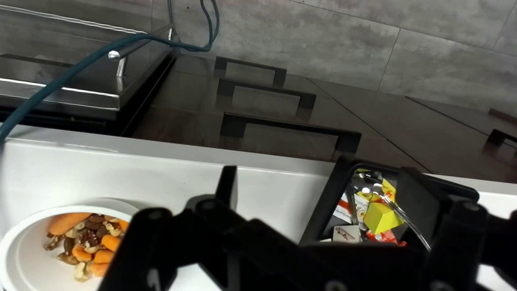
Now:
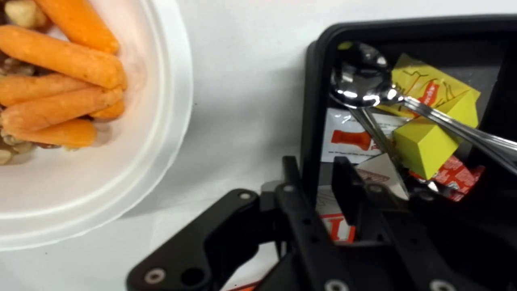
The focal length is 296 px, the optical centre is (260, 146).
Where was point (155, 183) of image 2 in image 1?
out of view
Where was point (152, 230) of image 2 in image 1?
out of view
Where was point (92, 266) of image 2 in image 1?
out of view
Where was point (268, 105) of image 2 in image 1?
hidden
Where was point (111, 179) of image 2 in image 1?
out of view
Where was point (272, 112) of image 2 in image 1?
hidden
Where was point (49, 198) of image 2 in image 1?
out of view
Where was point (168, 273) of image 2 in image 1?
on the gripper
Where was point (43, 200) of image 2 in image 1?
out of view
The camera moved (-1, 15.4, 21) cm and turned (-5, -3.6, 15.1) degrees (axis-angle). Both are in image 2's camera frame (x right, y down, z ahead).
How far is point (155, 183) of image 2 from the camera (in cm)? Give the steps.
Same point in image 1: out of view, so can't triangulate
Depth by eye ≈ 13.0 cm
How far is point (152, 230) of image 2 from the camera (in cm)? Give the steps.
Same point in image 1: out of view, so can't triangulate
Depth by eye ≈ 20.6 cm
